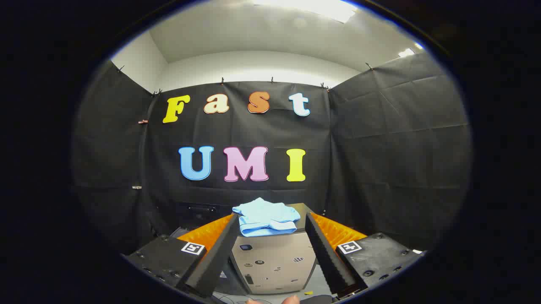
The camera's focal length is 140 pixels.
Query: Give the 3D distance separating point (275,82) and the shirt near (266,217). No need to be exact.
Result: Approximately 52in.
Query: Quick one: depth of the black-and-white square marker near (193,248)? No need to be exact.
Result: Its depth is about 2in.
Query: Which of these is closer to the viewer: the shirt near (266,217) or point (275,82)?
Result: The shirt near (266,217) sits closer.
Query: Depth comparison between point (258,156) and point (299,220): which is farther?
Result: Point (258,156) is further away.
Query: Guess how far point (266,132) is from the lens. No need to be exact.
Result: The camera is 45in from point (266,132).
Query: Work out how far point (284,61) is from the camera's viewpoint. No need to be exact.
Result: The depth is 58in.
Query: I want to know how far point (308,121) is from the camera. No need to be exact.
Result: That's 47in.
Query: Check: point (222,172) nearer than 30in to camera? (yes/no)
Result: no
